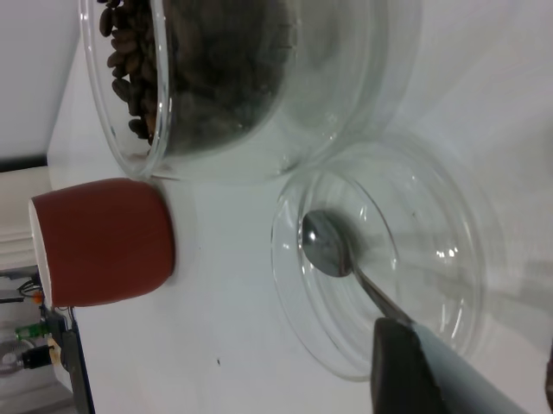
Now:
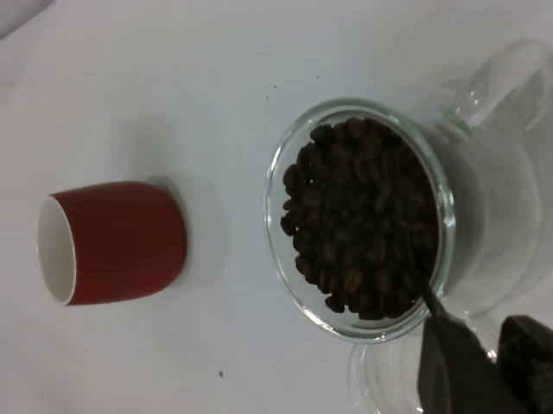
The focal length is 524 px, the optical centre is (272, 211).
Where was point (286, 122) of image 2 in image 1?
hidden
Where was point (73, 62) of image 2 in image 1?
[89, 100]
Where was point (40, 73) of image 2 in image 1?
[77, 126]
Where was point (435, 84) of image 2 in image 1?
out of view
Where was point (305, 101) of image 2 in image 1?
hidden
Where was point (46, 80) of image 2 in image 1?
[80, 129]
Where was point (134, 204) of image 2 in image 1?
[110, 194]
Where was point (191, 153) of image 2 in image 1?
hidden
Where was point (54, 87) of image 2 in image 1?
[85, 132]
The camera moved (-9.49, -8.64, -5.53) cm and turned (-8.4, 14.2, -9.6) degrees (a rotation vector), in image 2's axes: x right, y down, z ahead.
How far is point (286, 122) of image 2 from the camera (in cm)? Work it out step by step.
In image 1: hidden, so can't triangulate
Depth ≈ 31.4 cm
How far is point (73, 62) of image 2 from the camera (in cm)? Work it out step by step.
In image 1: (89, 100)
Lens distortion: small
Without the rotation = (89, 100) rotated by (8.4, -14.2, 9.6) degrees = (-55, -51)
Parallax in x = -55 − 73 = -128 px
Pixels from centre = -55 − 272 = -327 px
Depth = (focal length × move right − pixels from centre × move ahead) / parallax = (524 × (-9.49) − (-327) × (-5.53)) / (-128) = (-4972.76 − 1808.31) / (-128) = -6781.07 / (-128) = 53.0 cm
